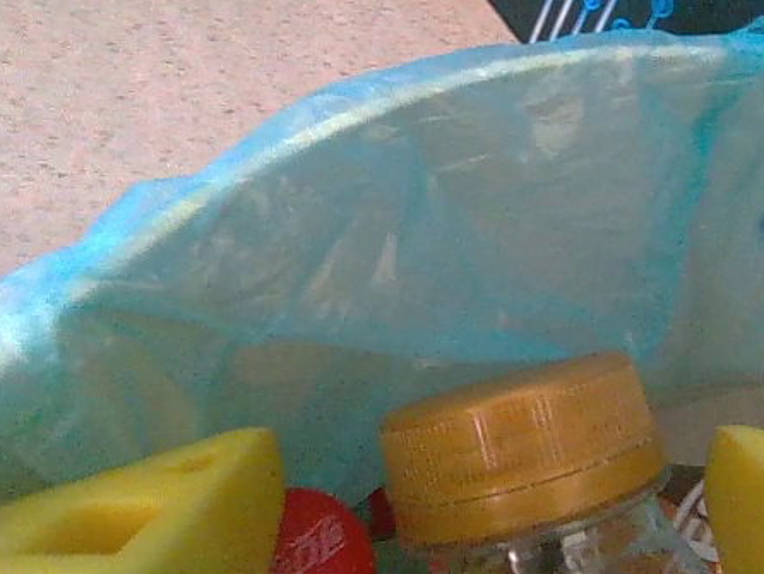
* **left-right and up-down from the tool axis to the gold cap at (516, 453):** right 0.3 centimetres, then up 0.7 centimetres
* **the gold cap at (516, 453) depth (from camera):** 8.6 centimetres
